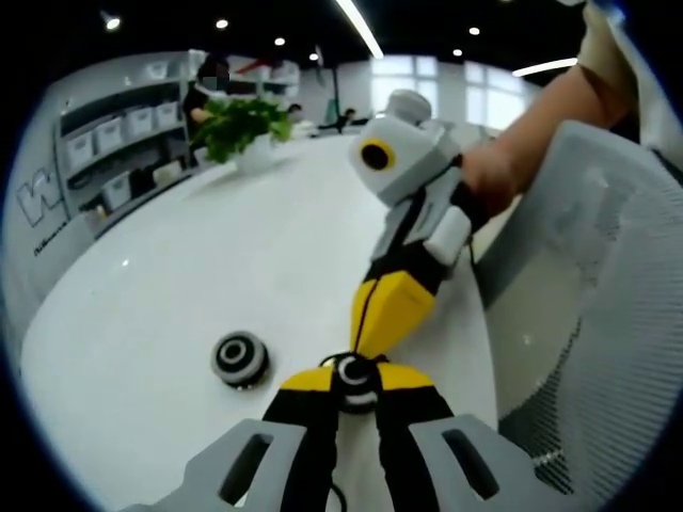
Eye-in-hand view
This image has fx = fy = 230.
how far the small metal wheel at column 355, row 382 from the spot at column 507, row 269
7.1 inches
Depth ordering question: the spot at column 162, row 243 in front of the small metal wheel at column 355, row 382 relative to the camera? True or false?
False
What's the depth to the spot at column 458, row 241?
4.6 inches
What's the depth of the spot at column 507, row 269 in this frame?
7.4 inches
